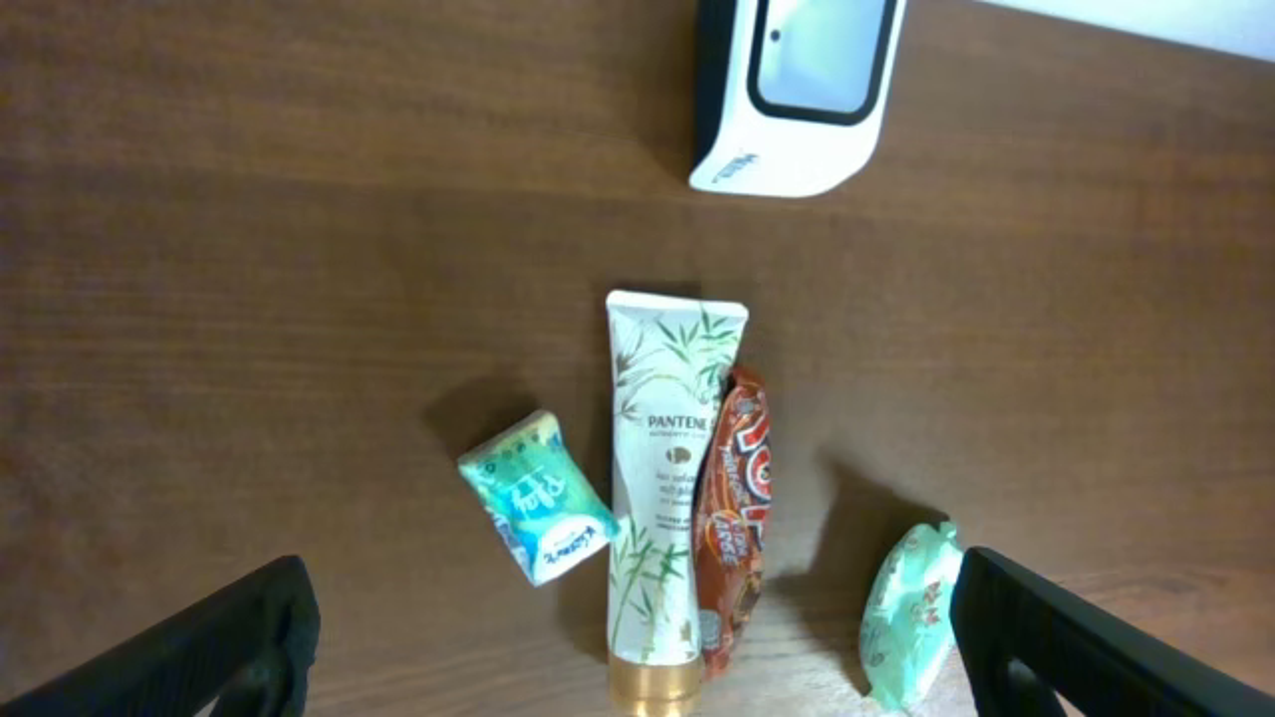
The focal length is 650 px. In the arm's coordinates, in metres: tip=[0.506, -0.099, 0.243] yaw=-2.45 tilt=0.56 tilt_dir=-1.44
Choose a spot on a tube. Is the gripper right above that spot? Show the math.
Tube: pixel (674, 335)
Where the gripper would land: (481, 427)
Offset right in the image ~ 0.095 m
Offset up in the image ~ 0.049 m
Image right, in the arm's axes = (cos(yaw), sin(yaw)) = (cos(-2.45), sin(-2.45)) = (-0.770, -0.638)
Image up, in the arm's axes = (-sin(yaw), cos(yaw)) = (0.638, -0.770)
Move = offset right * image right + offset up * image up = 0.095 * (-0.770, -0.638) + 0.049 * (0.638, -0.770) = (-0.042, -0.098) m
Goal = tip + move = (0.506, -0.099) + (-0.042, -0.098) = (0.464, -0.197) m
Distance to move = sqrt((-0.042)**2 + (-0.098)**2) = 0.107 m
Lined up (within 0.02 m)? 0.107 >= 0.02, so no
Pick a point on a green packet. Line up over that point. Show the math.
Green packet: pixel (550, 516)
Where the gripper would land: (481, 427)
Offset right in the image ~ 0.029 m
Offset up in the image ~ -0.040 m
Image right, in the arm's axes = (cos(yaw), sin(yaw)) = (cos(-2.45), sin(-2.45)) = (-0.770, -0.638)
Image up, in the arm's axes = (-sin(yaw), cos(yaw)) = (0.638, -0.770)
Move = offset right * image right + offset up * image up = 0.029 * (-0.770, -0.638) + (-0.040) * (0.638, -0.770) = (-0.048, 0.012) m
Goal = tip + move = (0.506, -0.099) + (-0.048, 0.012) = (0.458, -0.087) m
Distance to move = sqrt((-0.048)**2 + 0.012**2) = 0.049 m
Lined up to begin with (within 0.02 m)? 0.049 >= 0.02, so no
